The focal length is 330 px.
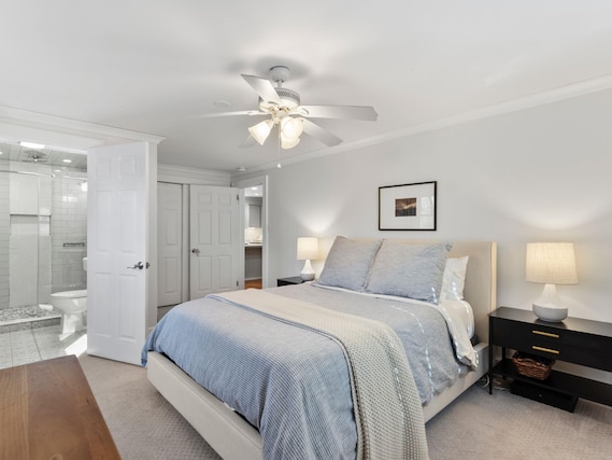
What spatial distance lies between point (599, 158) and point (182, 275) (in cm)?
520

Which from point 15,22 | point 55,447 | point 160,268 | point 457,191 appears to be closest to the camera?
point 55,447

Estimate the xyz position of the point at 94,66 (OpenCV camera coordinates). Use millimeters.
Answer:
(-1382, -1065, 2103)

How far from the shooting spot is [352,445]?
1.48 m

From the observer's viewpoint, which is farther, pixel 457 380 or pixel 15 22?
pixel 457 380

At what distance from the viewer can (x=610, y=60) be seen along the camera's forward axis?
218 centimetres

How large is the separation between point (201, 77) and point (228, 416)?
2.14 meters

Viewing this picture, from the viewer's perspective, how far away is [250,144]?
274 centimetres

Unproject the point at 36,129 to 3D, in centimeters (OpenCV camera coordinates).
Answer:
(-250, -93, 297)

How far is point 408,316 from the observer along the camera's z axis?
221 centimetres

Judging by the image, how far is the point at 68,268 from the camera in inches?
182

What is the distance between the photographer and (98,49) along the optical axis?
190 cm

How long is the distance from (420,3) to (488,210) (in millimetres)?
1986

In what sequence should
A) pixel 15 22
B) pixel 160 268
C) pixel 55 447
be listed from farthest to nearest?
pixel 160 268, pixel 15 22, pixel 55 447

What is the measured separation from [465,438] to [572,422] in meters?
0.81

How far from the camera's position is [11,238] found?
4.34 metres

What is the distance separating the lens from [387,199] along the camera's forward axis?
145 inches

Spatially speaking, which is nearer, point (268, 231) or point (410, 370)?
point (410, 370)

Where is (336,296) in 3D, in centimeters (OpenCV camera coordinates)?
(25, 57, 283)

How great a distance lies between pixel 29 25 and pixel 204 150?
2636mm

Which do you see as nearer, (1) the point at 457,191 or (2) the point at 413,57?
(2) the point at 413,57

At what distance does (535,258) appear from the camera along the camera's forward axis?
247cm

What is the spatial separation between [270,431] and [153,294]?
10.3ft
